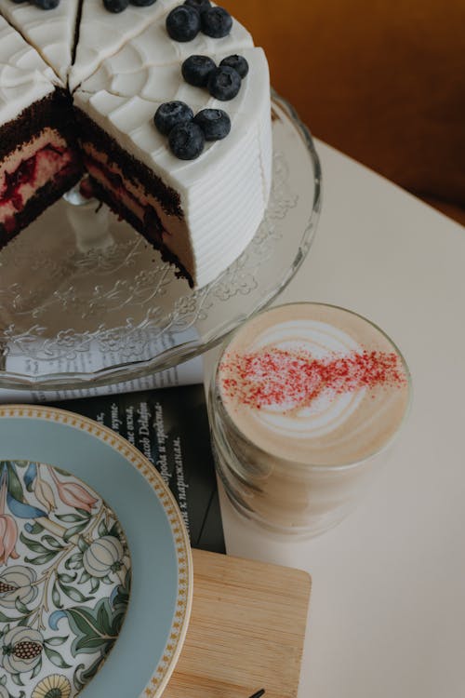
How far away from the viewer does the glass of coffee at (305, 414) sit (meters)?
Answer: Approximately 0.481 meters.
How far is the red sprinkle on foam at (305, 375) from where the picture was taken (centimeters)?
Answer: About 49.0 centimeters from the camera.
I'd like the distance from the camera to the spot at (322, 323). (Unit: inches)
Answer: 19.8 inches or so.
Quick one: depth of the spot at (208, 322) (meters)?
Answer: Close to 0.532 meters.
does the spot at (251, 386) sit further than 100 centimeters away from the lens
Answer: No
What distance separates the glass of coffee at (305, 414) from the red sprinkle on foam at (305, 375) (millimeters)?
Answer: They're about 18 millimeters apart.
